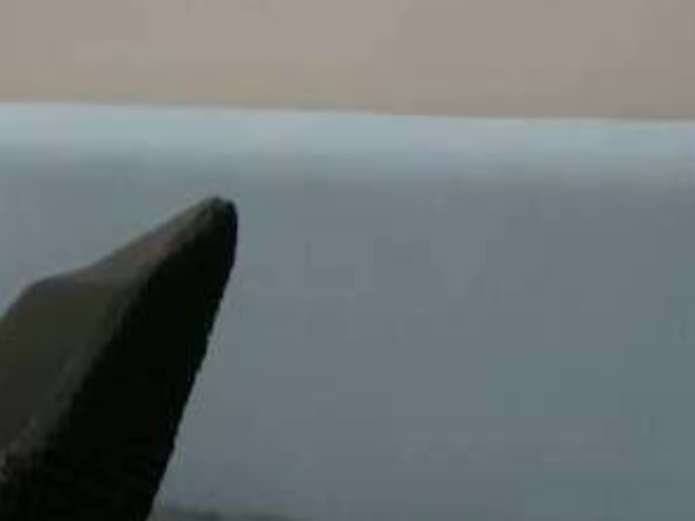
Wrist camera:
**What is the distance between the camera and the spot at (656, 346)? I need it in cm. A rough figure will do.**
72

**If you measured from the camera, would the spot at (630, 369) or the spot at (414, 428) be closer?**
spot at (630, 369)

**Say the depth of the spot at (334, 494). I need it in cm. A rough figure will do.**
93

**Estimate depth: the spot at (381, 376). I need it in cm. A rough figure will do.**
87

